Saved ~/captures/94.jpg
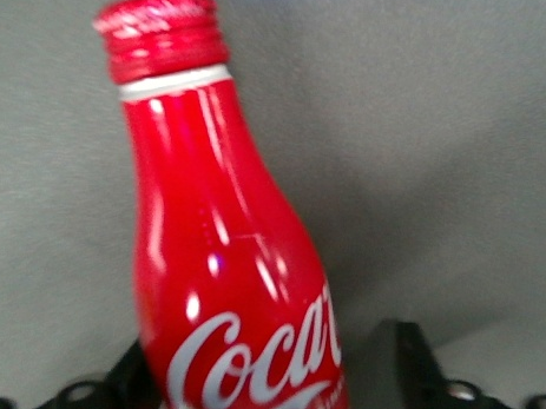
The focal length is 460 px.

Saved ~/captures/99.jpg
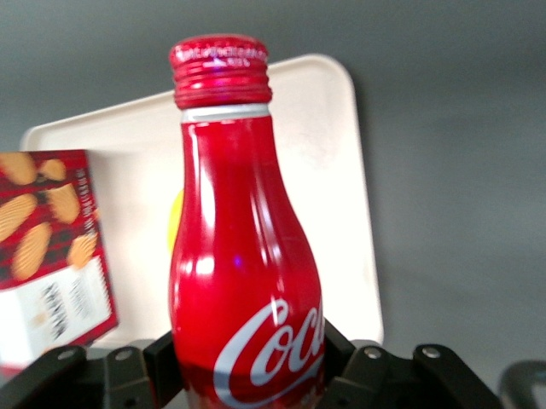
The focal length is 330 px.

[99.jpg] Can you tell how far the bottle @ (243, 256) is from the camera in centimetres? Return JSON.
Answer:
{"result_cm": 8.3}
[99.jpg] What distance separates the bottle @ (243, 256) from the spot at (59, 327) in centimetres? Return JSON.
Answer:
{"result_cm": 32.7}
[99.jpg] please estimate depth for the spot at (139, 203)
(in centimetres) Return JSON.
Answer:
{"result_cm": 34.5}
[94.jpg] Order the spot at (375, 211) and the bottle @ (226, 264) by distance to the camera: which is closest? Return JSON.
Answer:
{"result": "bottle @ (226, 264)"}
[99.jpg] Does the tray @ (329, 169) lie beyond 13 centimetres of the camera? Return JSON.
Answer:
{"result": true}
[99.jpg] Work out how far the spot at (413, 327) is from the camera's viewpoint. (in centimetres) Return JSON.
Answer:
{"result_cm": 27.9}
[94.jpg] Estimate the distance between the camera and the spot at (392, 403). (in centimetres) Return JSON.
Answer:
{"result_cm": 15.9}
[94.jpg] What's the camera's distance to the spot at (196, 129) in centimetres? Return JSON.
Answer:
{"result_cm": 10.0}
